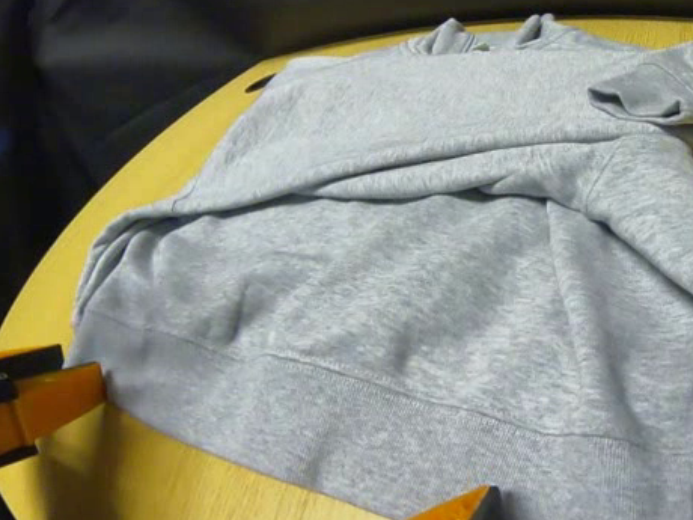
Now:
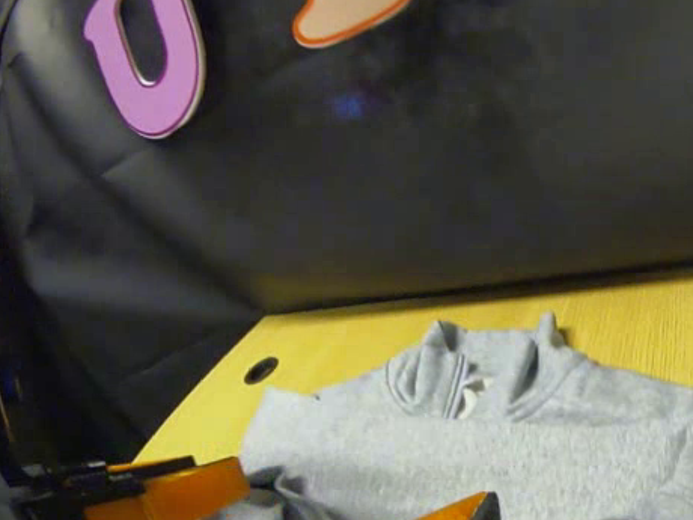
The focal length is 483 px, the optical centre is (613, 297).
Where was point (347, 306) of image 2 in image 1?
[352, 39]
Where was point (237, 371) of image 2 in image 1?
[231, 92]
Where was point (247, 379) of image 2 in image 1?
[246, 91]
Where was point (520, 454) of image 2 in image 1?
[524, 63]
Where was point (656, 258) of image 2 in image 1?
[630, 7]
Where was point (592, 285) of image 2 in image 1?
[575, 21]
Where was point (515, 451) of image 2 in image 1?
[521, 62]
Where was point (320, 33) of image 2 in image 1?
out of view
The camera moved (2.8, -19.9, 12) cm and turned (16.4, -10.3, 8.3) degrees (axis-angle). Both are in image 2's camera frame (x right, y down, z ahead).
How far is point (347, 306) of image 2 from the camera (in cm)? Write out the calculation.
Same point in image 1: (352, 39)
Lens distortion: too large to triangulate
Estimated depth ~ 52.5 cm
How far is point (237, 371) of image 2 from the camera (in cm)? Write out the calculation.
Same point in image 1: (231, 92)
Lens distortion: too large to triangulate
Estimated depth ~ 46.3 cm
